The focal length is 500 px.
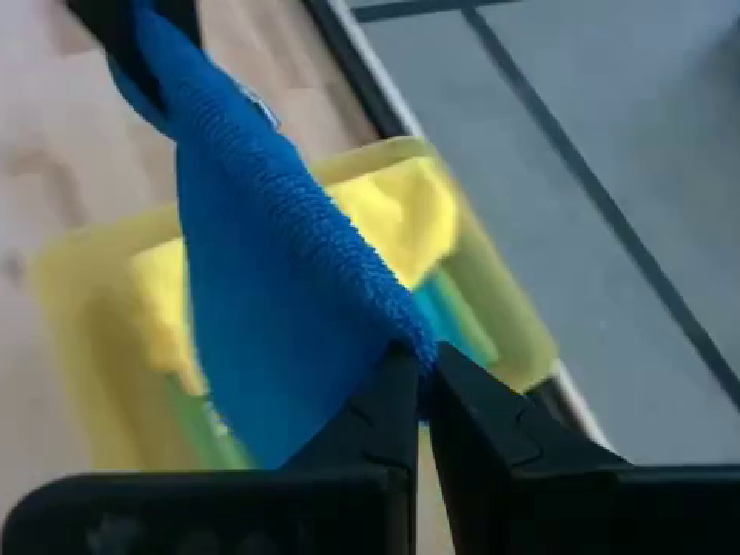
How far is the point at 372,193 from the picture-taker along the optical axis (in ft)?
1.079

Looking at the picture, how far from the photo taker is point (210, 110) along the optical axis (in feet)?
0.418

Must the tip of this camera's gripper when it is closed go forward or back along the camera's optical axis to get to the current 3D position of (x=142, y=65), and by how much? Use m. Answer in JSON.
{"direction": "forward", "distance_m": 0.024}

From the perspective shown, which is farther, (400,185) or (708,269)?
(708,269)

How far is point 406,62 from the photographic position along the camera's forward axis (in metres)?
1.686

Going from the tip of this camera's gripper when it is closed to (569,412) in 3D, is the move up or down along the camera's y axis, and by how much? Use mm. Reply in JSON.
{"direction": "down", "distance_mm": 79}

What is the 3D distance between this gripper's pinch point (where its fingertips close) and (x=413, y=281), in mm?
227

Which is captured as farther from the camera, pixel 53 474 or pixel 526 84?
pixel 526 84

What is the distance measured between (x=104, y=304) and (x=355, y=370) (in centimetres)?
26.6

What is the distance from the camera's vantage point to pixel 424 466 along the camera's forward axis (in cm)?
33.0

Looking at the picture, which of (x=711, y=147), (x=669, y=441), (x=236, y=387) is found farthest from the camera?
(x=711, y=147)

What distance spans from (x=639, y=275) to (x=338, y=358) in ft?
5.471

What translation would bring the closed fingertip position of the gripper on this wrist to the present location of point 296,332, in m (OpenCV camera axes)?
(-0.032, -0.005, 0.018)

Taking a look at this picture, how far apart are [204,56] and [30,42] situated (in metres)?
0.355

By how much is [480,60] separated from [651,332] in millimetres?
1080

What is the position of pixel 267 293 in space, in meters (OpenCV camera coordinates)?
(-0.026, 0.004, 0.130)

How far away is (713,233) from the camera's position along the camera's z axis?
169.3cm

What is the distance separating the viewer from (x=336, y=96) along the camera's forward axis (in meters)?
0.442

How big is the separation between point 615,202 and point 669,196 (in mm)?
241

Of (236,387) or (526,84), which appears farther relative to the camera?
(526,84)

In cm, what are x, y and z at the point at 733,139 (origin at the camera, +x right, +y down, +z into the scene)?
(142.4, -54.0, 191.2)

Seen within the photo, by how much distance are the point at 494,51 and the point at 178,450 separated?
1866 mm

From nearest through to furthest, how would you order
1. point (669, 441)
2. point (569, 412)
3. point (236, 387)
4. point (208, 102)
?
point (208, 102), point (236, 387), point (569, 412), point (669, 441)

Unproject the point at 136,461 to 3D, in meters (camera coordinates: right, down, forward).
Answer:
(-0.135, 0.107, 0.294)

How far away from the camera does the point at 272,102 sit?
1.386 feet

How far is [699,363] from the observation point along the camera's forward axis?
147.2 cm

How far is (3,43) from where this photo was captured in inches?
15.09
